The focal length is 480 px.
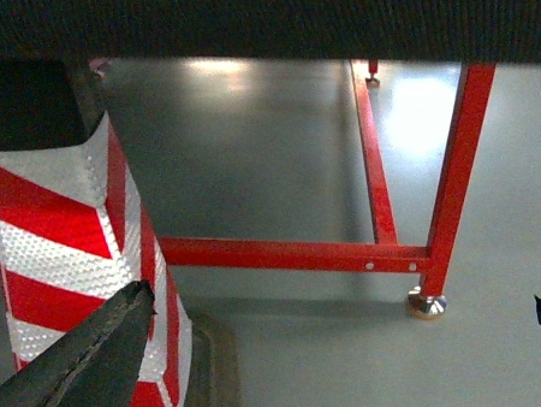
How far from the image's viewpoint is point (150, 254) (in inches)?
25.49

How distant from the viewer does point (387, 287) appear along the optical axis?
1.020m

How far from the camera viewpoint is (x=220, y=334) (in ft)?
2.933

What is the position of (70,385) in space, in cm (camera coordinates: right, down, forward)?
(-2.9, 2.7, 7.4)

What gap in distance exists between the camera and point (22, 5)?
10.7 centimetres

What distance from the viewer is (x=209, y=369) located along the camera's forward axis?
2.724ft

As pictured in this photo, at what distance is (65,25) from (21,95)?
1.341 feet

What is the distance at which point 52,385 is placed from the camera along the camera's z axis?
0.237 feet

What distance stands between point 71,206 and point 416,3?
0.486 meters

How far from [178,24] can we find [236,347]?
32.44 inches

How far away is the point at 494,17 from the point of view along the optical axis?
0.306 ft

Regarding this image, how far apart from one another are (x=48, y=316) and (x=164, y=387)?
0.178m

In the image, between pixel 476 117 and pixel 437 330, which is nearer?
pixel 476 117

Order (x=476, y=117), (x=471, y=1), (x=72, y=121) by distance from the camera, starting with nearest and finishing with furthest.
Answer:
1. (x=471, y=1)
2. (x=72, y=121)
3. (x=476, y=117)

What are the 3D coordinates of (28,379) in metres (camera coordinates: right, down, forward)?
(-0.036, 0.026, 0.075)

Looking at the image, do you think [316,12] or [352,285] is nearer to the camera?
[316,12]

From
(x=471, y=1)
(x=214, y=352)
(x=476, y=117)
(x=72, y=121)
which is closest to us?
(x=471, y=1)

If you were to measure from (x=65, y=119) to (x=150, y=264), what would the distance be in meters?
0.233

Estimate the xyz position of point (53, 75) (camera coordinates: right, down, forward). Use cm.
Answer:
(-20.5, -12.2, 46.3)

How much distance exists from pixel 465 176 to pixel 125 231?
531 millimetres

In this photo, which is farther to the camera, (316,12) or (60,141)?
(60,141)

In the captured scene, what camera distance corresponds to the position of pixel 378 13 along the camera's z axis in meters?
0.095

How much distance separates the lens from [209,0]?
3.88 inches
